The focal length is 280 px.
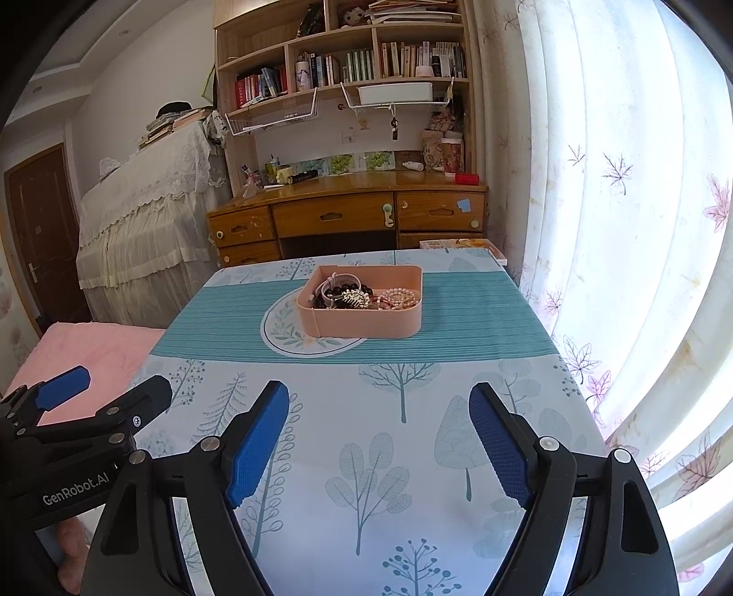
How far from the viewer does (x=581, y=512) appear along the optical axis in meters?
0.156

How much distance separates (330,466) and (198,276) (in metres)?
1.291

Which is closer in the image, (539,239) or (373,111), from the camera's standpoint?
(539,239)

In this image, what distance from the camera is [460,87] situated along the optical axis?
96.7 centimetres

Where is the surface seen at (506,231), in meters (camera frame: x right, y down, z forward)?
(0.456, -0.295, 0.893)

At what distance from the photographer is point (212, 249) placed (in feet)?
3.977

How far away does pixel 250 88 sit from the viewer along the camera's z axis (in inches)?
39.40

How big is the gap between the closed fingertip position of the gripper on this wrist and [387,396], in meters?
0.180

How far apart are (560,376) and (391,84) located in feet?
4.081

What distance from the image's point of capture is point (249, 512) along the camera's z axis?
0.194 m

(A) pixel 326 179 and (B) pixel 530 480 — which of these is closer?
(B) pixel 530 480

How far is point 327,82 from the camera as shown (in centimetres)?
100.6

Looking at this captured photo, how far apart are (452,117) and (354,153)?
57.1 centimetres

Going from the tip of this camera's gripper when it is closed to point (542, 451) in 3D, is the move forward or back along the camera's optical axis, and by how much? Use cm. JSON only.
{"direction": "back", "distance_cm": 6.3}

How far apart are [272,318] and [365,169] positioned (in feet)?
4.196

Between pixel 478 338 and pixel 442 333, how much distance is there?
50mm

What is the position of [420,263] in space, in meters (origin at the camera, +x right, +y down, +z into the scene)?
(0.084, -0.102, 0.555)

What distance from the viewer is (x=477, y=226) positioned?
1025 millimetres

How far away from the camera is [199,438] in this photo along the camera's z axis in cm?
25.9

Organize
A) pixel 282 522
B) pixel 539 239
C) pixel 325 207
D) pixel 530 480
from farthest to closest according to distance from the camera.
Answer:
pixel 325 207 → pixel 539 239 → pixel 282 522 → pixel 530 480

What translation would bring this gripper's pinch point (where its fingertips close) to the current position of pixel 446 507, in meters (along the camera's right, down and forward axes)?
(0.058, 0.128, 0.066)

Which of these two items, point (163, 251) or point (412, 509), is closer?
point (412, 509)

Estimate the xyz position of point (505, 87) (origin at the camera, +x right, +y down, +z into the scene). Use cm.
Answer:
(42.9, -76.3, 64.1)

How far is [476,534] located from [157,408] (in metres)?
0.240

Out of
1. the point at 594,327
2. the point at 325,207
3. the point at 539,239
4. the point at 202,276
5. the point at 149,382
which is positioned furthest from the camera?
the point at 202,276

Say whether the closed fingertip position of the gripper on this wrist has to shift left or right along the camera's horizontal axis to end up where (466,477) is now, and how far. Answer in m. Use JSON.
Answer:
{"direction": "right", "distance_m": 0.079}

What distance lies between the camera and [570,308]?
473 millimetres
